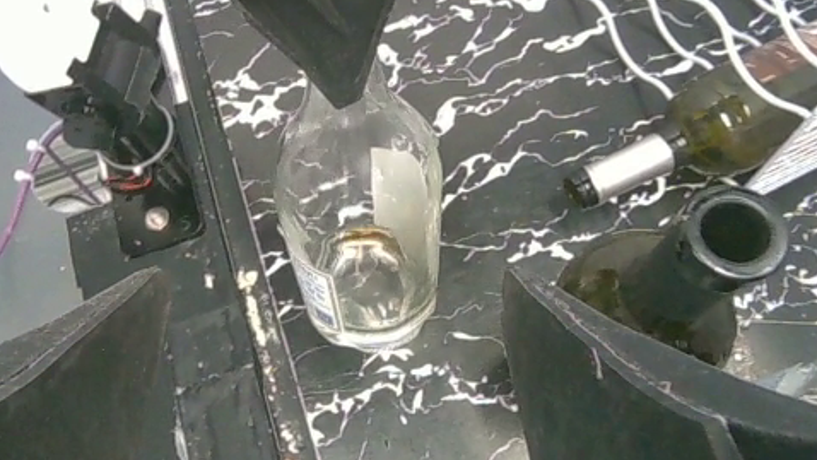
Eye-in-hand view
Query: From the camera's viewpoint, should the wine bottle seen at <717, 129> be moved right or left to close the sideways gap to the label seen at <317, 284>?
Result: left
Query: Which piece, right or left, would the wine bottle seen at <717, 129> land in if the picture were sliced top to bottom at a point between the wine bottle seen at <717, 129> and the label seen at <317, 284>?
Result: right
